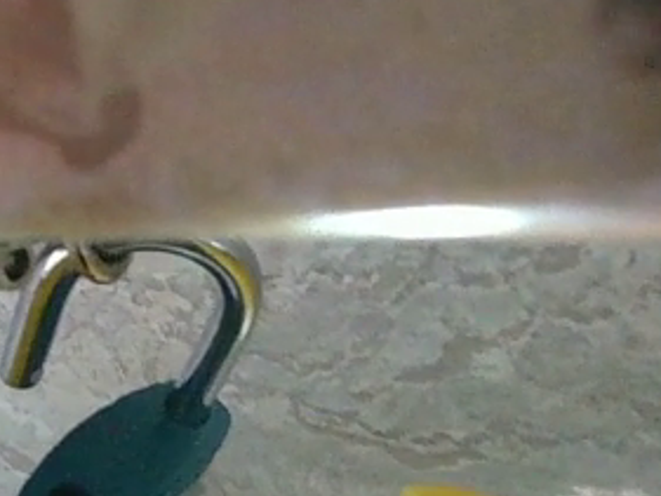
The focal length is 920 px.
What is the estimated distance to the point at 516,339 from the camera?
0.12 m

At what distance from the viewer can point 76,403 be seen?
0.16 m

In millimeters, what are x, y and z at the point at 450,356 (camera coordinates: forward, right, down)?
(124, 15, 14)

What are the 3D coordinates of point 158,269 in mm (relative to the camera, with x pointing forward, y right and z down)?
(145, -27, 3)

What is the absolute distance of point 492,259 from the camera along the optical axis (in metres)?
0.12

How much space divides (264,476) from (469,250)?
5.1 centimetres

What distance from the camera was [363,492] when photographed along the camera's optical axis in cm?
13.6

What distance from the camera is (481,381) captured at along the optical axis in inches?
4.83

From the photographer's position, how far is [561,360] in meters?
0.12

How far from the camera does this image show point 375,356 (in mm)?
130

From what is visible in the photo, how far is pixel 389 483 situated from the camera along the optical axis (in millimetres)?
133

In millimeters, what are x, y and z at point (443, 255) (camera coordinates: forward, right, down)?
(121, 14, 1)

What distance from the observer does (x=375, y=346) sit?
0.424 feet
